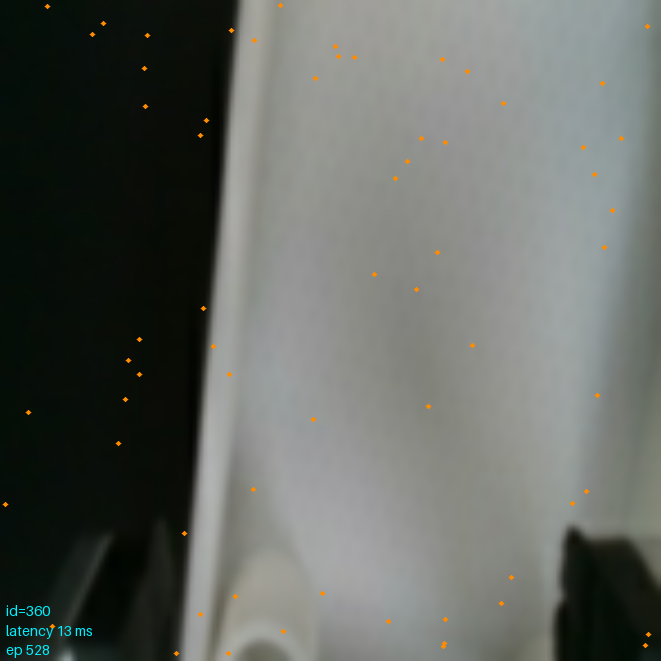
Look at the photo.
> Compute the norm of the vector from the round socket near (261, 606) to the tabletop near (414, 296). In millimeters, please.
75 millimetres.
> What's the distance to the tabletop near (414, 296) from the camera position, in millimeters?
159 millimetres.
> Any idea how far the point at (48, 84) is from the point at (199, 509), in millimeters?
91 millimetres.
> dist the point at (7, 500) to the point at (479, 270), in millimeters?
171 millimetres.
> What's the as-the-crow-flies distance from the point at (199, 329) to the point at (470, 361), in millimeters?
94 millimetres.
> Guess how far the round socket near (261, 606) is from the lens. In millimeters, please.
144 millimetres.
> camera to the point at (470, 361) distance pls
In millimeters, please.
162 millimetres.
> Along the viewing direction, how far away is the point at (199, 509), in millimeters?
157 millimetres.
